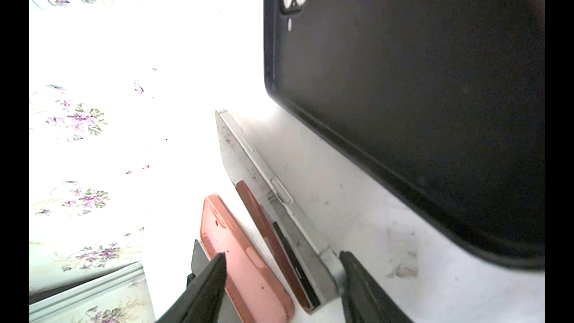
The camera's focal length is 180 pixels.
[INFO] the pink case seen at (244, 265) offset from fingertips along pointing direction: 0.064 m
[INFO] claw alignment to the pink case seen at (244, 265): Left by 0.040 m and down by 0.093 m
